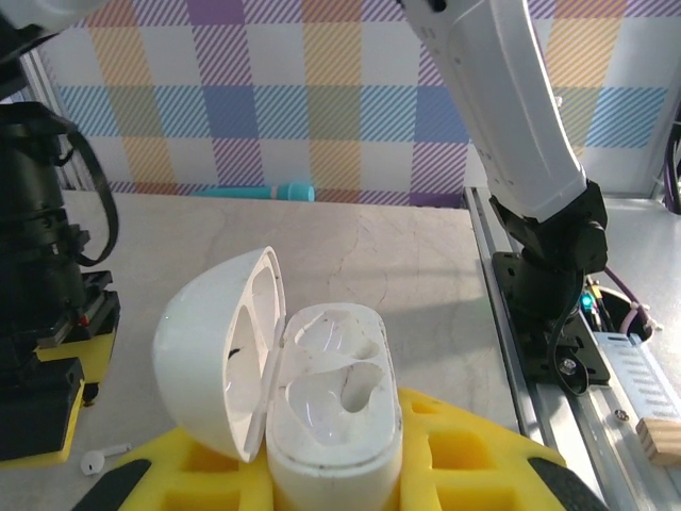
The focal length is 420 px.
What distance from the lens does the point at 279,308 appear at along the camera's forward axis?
0.089 meters

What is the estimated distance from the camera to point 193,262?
1.760 ft

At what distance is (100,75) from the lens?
2.307ft

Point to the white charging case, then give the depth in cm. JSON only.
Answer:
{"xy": [332, 410], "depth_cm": 6.4}

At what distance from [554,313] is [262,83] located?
541 mm

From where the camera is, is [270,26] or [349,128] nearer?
[270,26]

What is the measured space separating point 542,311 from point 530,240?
9.1cm

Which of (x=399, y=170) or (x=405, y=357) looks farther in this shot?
(x=399, y=170)

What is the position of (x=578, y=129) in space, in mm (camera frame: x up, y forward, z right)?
(196, 635, 374)

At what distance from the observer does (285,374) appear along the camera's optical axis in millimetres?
70

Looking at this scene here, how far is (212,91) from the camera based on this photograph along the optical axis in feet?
2.262

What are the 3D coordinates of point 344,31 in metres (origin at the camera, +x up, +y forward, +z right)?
(0.332, 0.612, 0.014)

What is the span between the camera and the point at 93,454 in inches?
12.18

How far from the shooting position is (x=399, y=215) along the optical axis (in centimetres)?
62.8

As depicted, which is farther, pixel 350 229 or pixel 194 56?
pixel 194 56

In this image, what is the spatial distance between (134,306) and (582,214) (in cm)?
45.2

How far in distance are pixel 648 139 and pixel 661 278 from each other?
0.869 ft

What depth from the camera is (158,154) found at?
0.768m
